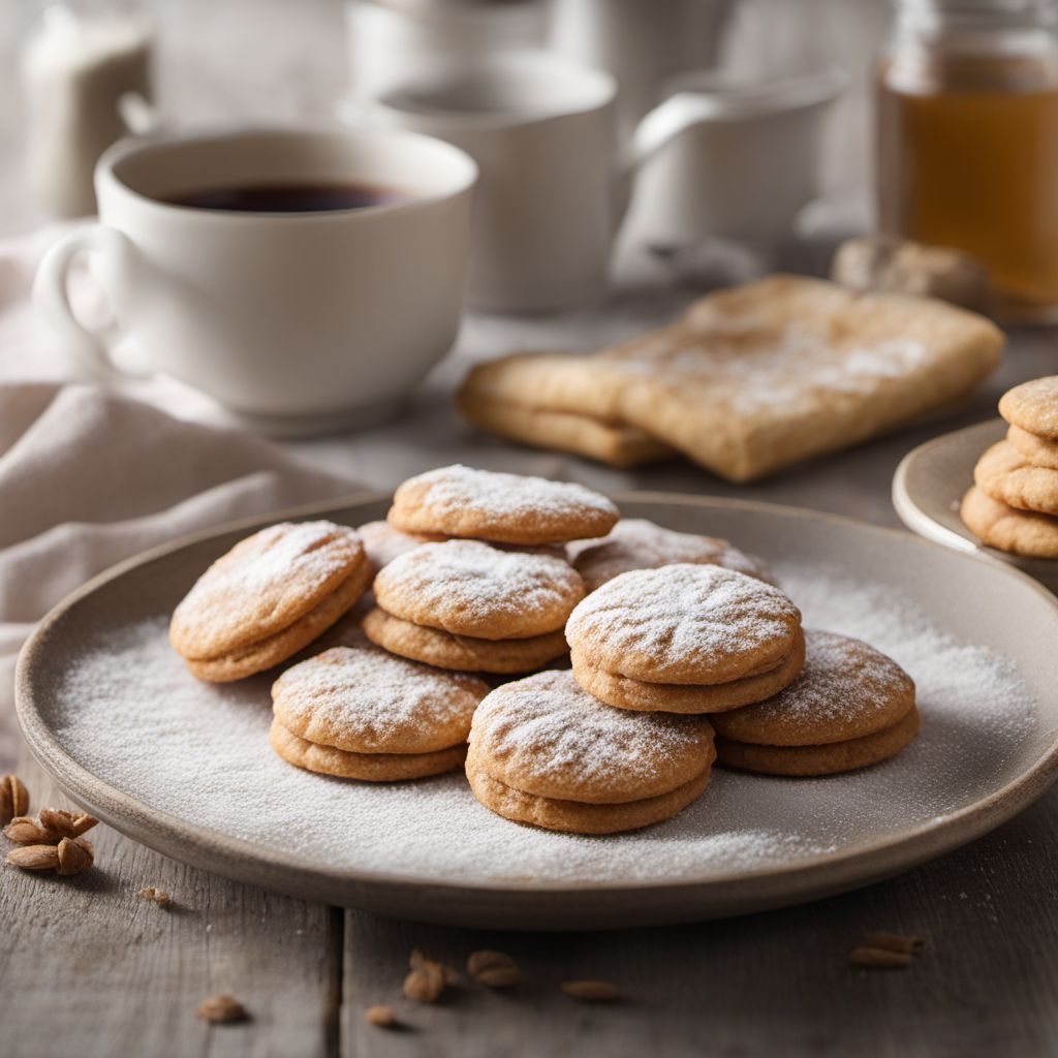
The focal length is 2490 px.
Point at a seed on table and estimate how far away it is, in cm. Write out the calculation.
Location: (879, 959)
Edge pixels: (848, 957), (910, 961)
Size in pixels = sqrt((910 - 848)**2 + (961 - 957)**2) = 62 px
True size ~ 1.3 cm
Distance from the camera = focal length * true size / size in pixels = 2490 * 1.3 / 62 = 52.2 cm
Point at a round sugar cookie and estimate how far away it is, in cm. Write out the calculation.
Location: (583, 743)
Edge pixels: (471, 725), (708, 761)
Size in pixels = sqrt((708 - 471)**2 + (761 - 725)**2) = 240 px
True size ~ 5.2 cm
Distance from the camera = focal length * true size / size in pixels = 2490 * 5.2 / 240 = 54.0 cm
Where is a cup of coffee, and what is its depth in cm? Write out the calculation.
Location: (275, 269)
Edge pixels: (37, 275), (466, 262)
Size in pixels = sqrt((466 - 37)**2 + (275 - 262)**2) = 429 px
True size ~ 13.7 cm
Distance from the camera = focal length * true size / size in pixels = 2490 * 13.7 / 429 = 79.5 cm
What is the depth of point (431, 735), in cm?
55.3
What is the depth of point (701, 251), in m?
0.963
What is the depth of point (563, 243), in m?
0.909
